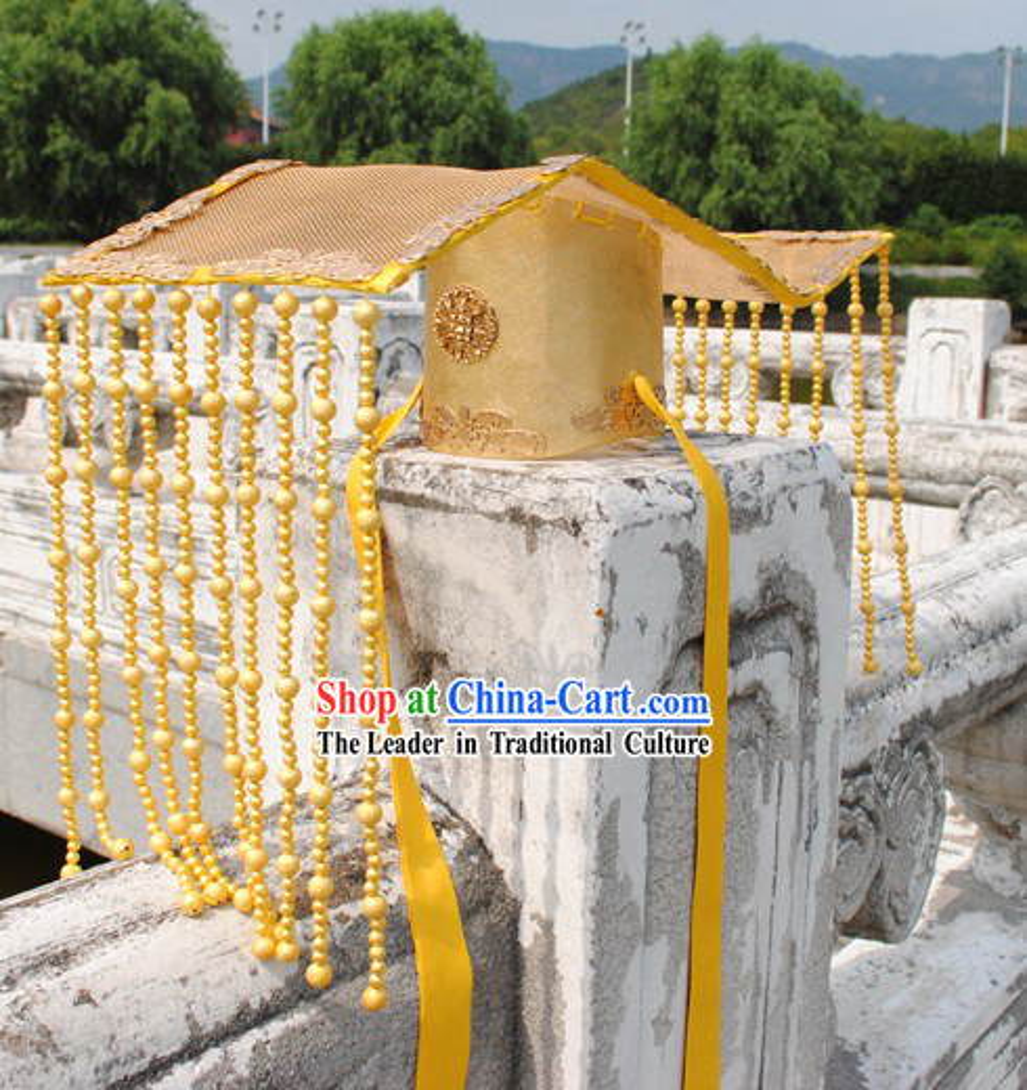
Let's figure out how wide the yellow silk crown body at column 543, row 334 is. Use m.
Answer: 0.17 meters.
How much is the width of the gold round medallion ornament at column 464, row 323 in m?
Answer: 0.05 meters.
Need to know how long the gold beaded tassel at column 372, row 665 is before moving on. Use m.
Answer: 0.40 meters.
